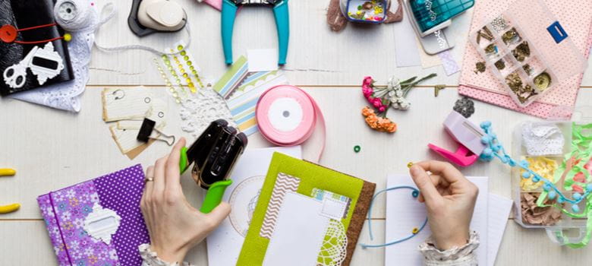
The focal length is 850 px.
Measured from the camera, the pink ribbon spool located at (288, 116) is 113.9 centimetres away.
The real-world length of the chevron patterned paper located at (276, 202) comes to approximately 9.1 centimetres.
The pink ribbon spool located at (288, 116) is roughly 8.1 centimetres across.
